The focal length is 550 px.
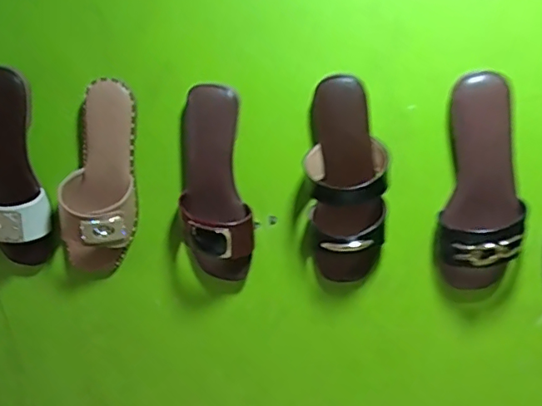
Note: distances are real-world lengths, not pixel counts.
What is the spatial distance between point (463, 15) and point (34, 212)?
0.524 meters

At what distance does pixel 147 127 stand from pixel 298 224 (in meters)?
0.210

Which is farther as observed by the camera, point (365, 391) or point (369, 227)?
point (365, 391)

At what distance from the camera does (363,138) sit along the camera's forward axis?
59.9 centimetres

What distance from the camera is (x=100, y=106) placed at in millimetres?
594

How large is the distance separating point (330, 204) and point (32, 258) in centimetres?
38.9

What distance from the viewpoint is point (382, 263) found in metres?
0.660

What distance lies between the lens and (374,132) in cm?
59.8

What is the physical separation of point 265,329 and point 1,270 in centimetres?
35.2

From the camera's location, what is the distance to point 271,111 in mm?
611

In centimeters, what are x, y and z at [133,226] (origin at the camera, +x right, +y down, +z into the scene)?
(-16.8, 2.9, 66.7)

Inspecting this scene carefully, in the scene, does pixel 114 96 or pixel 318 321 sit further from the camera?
pixel 318 321

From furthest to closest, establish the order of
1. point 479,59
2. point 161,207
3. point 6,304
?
point 6,304, point 161,207, point 479,59

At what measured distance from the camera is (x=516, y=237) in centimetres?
58.5

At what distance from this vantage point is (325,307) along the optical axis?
2.274 feet

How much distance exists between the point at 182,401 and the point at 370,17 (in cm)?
56.3

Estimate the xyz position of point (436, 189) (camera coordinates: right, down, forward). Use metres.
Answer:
(0.189, -0.016, 0.625)

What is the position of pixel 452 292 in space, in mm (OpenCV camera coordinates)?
(221, 109, 667)

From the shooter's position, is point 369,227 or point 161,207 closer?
point 369,227

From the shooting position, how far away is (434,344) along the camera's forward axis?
27.54 inches

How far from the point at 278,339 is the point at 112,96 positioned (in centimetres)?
36.9

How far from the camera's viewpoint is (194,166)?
24.44 inches

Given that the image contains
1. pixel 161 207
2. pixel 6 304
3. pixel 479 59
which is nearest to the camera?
pixel 479 59
